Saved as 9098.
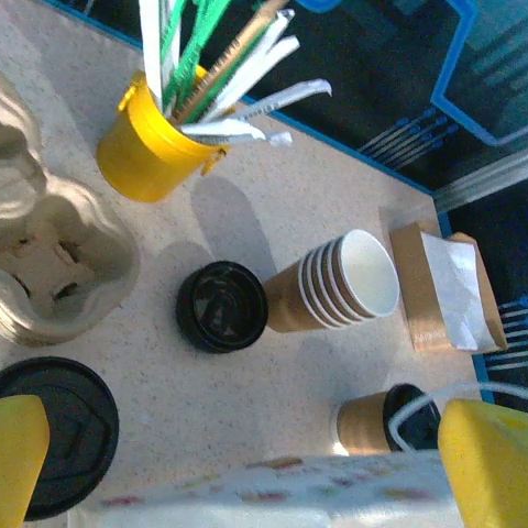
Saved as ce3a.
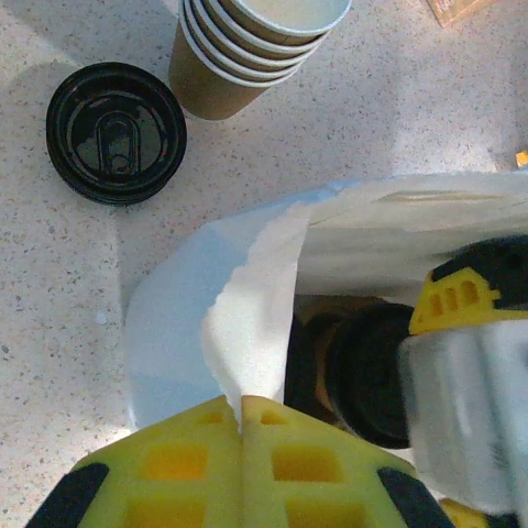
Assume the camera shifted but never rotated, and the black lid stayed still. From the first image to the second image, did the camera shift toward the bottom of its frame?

yes

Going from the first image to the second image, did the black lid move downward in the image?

no

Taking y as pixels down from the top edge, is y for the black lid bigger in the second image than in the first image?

no

